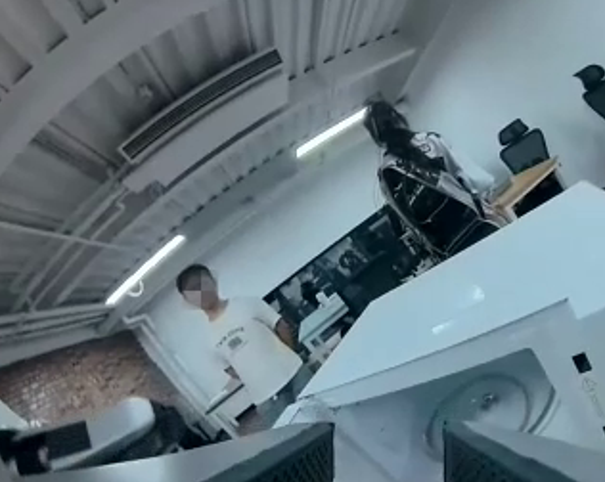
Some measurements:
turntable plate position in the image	(504, 393)
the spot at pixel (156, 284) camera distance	4.20 m
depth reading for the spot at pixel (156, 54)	1.91 m
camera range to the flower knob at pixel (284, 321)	Flower knob not found
